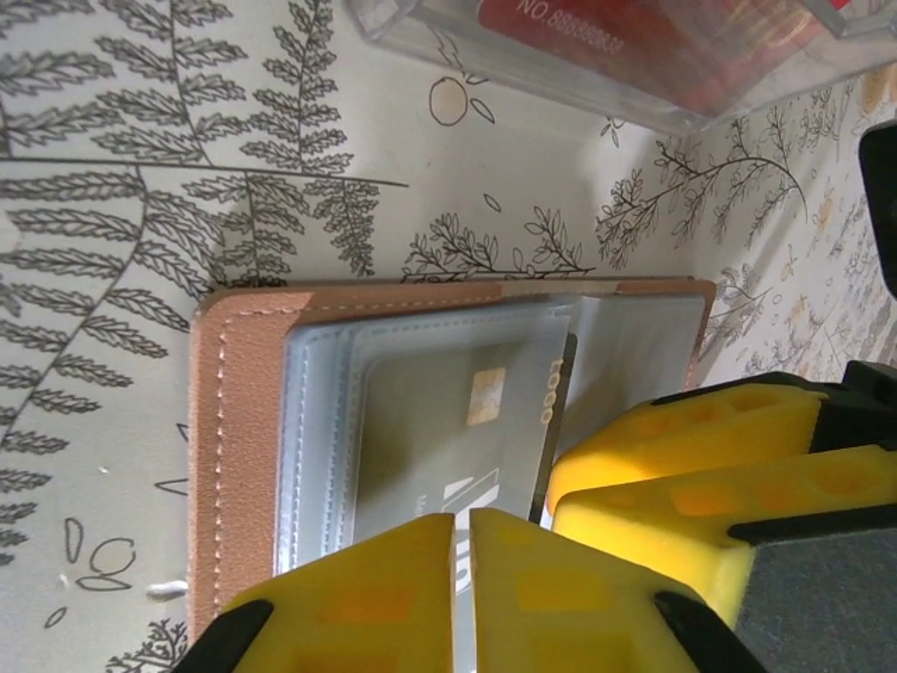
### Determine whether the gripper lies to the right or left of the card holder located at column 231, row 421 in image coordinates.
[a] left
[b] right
b

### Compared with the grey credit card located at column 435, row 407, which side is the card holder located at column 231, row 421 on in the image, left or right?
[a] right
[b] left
b

